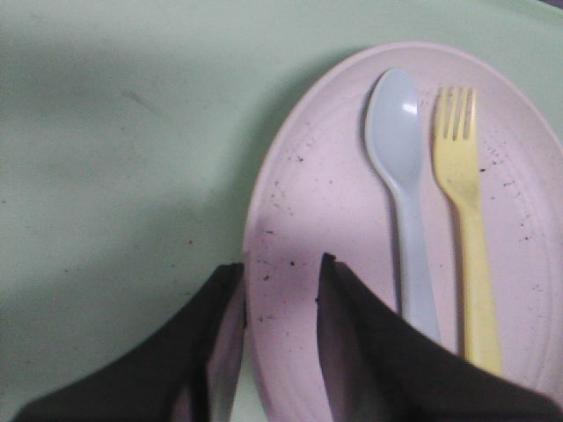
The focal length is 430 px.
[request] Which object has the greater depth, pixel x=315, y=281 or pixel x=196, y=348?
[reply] pixel x=315, y=281
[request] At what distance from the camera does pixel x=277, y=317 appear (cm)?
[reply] about 15.8 cm
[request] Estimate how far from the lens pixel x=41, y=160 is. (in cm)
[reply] about 13.7 cm
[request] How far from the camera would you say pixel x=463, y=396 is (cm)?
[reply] about 6.1 cm
